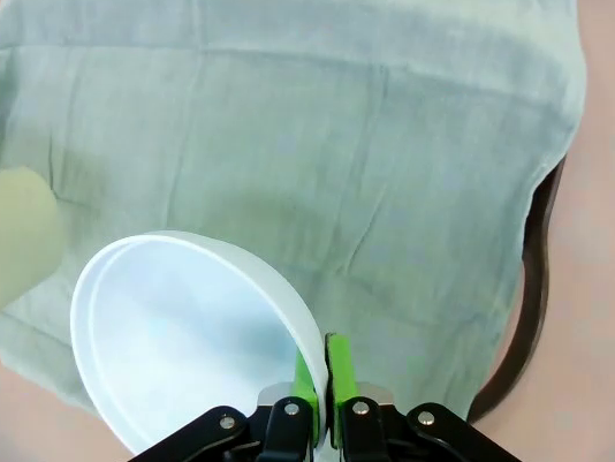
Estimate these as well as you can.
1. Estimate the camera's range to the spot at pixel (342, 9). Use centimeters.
18.9 centimeters
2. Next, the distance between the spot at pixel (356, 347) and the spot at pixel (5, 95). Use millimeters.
320 millimeters
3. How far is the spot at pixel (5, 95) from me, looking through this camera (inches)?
10.1 inches
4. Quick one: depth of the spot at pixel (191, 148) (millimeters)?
232 millimeters
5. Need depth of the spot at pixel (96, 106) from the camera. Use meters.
0.245 meters
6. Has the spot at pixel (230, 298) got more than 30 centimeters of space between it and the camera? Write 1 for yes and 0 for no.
0
